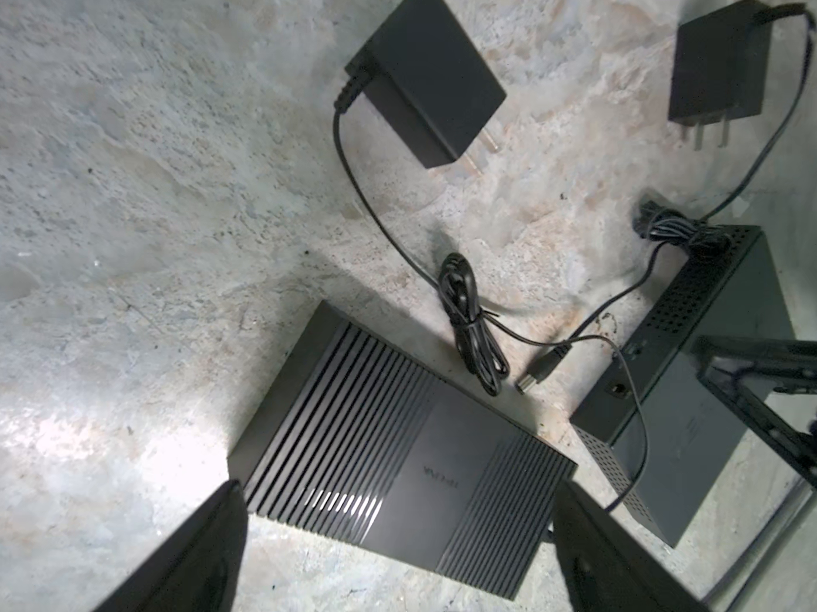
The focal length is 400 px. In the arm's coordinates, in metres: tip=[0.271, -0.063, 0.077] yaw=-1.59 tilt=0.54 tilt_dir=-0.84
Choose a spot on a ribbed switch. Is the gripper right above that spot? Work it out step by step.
Ribbed switch: pixel (361, 397)
Spot straight below the gripper: (341, 417)
Offset right in the picture ≈ 0.007 m
Offset up in the picture ≈ 0.006 m
Picture right, in the arm's axes = (cos(yaw), sin(yaw)) = (cos(-1.59), sin(-1.59)) = (-0.019, -1.000)
Picture up, in the arm's axes = (-sin(yaw), cos(yaw)) = (1.000, -0.019)
Move = offset right × picture right + offset up × picture up = 0.007 × (-0.019, -1.000) + 0.006 × (1.000, -0.019) = (0.006, -0.007) m
Goal = tip + move = (0.271, -0.063) + (0.006, -0.007) = (0.277, -0.070) m
Length of the move = √(0.006² + (-0.007)²) = 0.009 m
Lined up (within 0.02 m)? 0.009 < 0.02, so yes
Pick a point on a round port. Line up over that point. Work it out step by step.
Round port: pixel (619, 390)
Spot straight below the gripper: (341, 417)
Offset right in the picture ≈ 0.159 m
Offset up in the picture ≈ -0.022 m (as if seen from straight overhead; perspective puts the point's pixel above the landing spot)
Picture right, in the arm's axes = (cos(yaw), sin(yaw)) = (cos(-1.59), sin(-1.59)) = (-0.019, -1.000)
Picture up, in the arm's axes = (-sin(yaw), cos(yaw)) = (1.000, -0.019)
Move = offset right × picture right + offset up × picture up = 0.159 × (-0.019, -1.000) + (-0.022) × (1.000, -0.019) = (-0.025, -0.159) m
Goal = tip + move = (0.271, -0.063) + (-0.025, -0.159) = (0.246, -0.222) m
Length of the move = √((-0.025)² + (-0.159)²) = 0.161 m
Lined up to begin with (within 0.02 m)? 0.161 ≥ 0.02, so no
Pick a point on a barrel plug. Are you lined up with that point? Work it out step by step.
Barrel plug: pixel (536, 382)
Spot straight below the gripper: (341, 417)
Offset right in the picture ≈ 0.107 m
Offset up in the picture ≈ -0.012 m (as if seen from straight overhead; perspective puts the point's pixel above the landing spot)
Picture right, in the arm's axes = (cos(yaw), sin(yaw)) = (cos(-1.59), sin(-1.59)) = (-0.019, -1.000)
Picture up, in the arm's axes = (-sin(yaw), cos(yaw)) = (1.000, -0.019)
Move = offset right × picture right + offset up × picture up = 0.107 × (-0.019, -1.000) + (-0.012) × (1.000, -0.019) = (-0.014, -0.107) m
Goal = tip + move = (0.271, -0.063) + (-0.014, -0.107) = (0.257, -0.170) m
Length of the move = √((-0.014)² + (-0.107)²) = 0.108 m
Lined up (within 0.02 m)? 0.108 ≥ 0.02, so no
